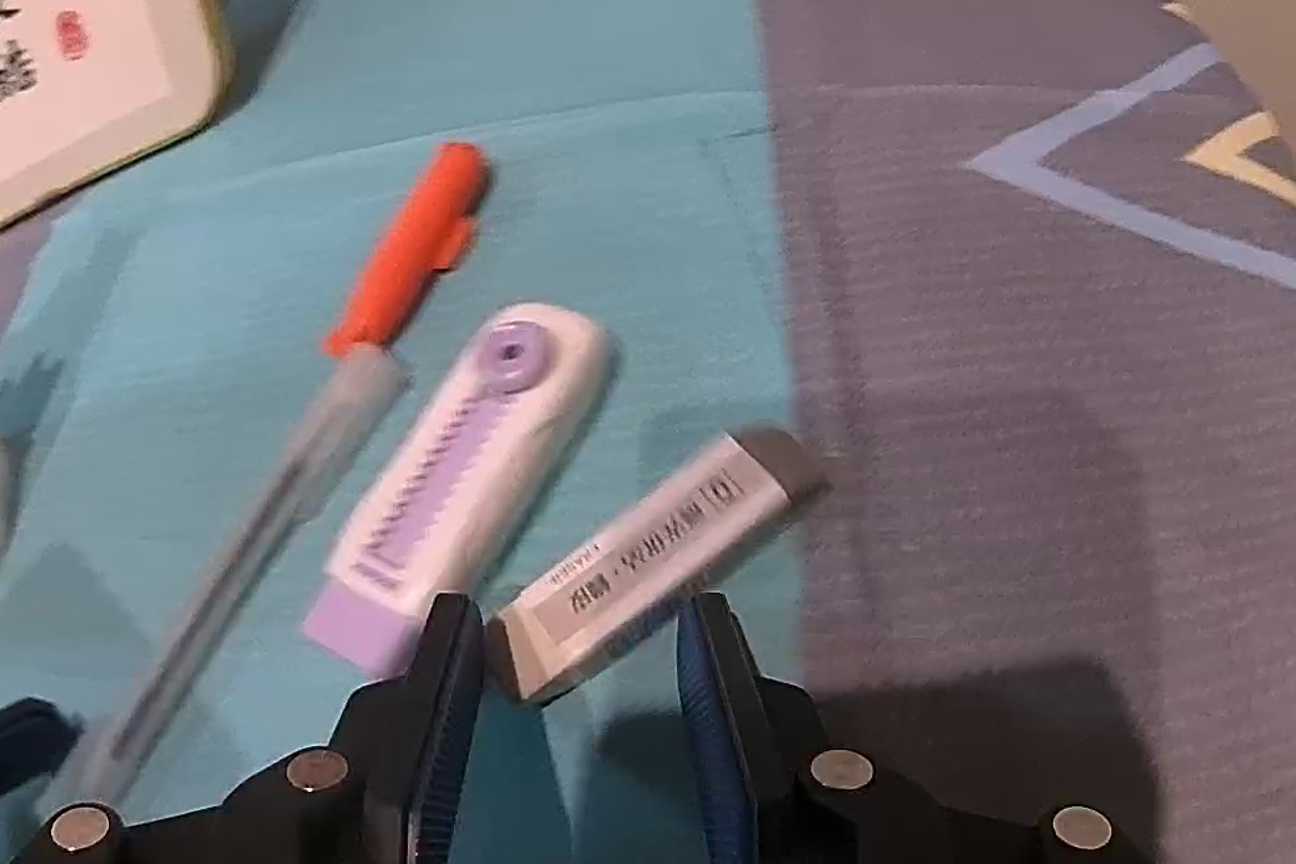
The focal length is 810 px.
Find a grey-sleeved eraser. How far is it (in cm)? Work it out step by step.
Location: (661, 551)
Opposite edges: (499, 681), (800, 444)
Size in the image = √((800 - 499)² + (681 - 444)²) = 383 px
Physical size ≈ 6.6 cm
Distance from the camera = focal length × physical size / size in the image = 810 × 6.6 / 383 = 14.0 cm
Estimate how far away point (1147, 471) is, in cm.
12.3
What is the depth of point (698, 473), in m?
0.133
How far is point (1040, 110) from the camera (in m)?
0.179
